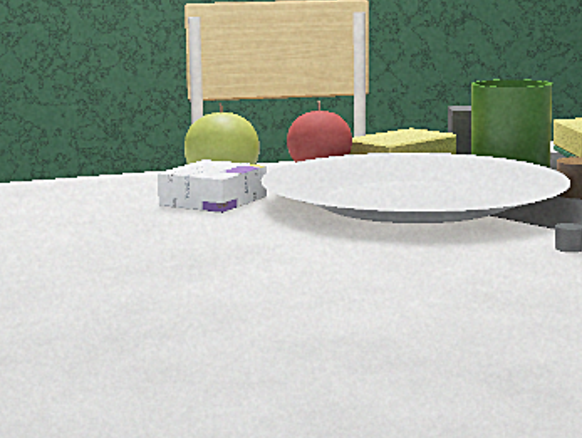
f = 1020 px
* **distance from camera to the mug at (512, 119):** 1029 millimetres
* **pixel (534, 143) z-depth:** 1038 millimetres
* **camera-to-plate at (415, 185) distance:** 978 millimetres
* **d(the plate at (415, 185), the mug at (512, 119)):** 134 millimetres
* **pixel (488, 140) camera distance:** 1045 millimetres
* **Euclidean distance pixel (181, 168) to pixel (539, 195):** 318 millimetres
* **lens-to-pixel (181, 168) distance:** 941 millimetres
